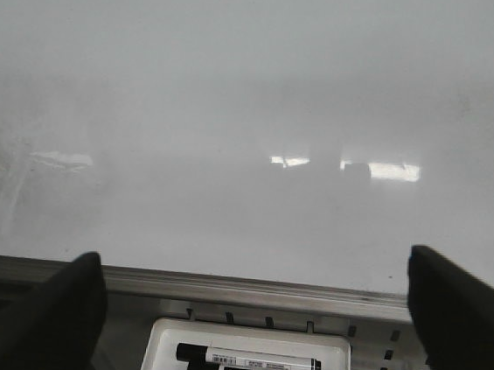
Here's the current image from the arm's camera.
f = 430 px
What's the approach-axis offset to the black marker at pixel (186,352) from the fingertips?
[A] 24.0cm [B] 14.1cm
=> [A] 24.0cm
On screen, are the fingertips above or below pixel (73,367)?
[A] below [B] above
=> [B] above
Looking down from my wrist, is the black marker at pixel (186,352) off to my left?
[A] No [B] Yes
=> [B] Yes
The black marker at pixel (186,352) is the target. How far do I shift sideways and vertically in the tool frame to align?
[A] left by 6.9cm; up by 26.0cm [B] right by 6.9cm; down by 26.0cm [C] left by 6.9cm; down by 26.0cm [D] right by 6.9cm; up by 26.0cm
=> [C] left by 6.9cm; down by 26.0cm
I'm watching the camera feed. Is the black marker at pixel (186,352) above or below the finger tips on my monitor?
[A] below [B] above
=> [A] below
